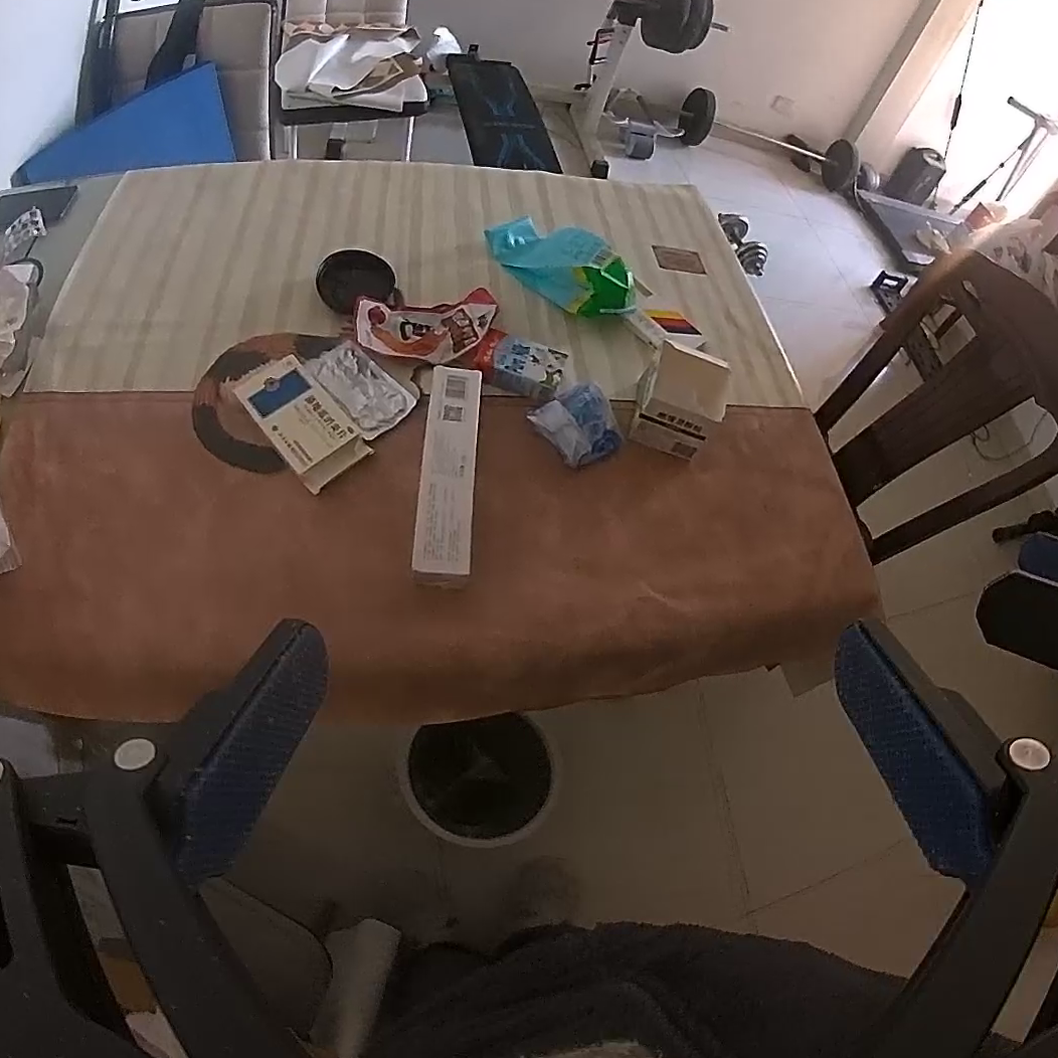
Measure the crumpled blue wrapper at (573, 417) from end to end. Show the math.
Actual size: about 7.7 cm
Edges: (557, 395), (603, 458)
Apparent size = sqrt((603 - 557)^2 + (458 - 395)^2) = 78 px
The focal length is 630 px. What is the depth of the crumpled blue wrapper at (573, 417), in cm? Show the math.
Distance = focal length * actual size / apparent size = 630 * 7.7 / 78 = 62.2 cm
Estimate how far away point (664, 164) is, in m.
2.401
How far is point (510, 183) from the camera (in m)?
0.838
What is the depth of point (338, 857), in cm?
87.9
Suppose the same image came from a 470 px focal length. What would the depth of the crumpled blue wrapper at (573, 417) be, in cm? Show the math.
Distance = focal length * actual size / apparent size = 470 * 7.7 / 78 = 46.4 cm
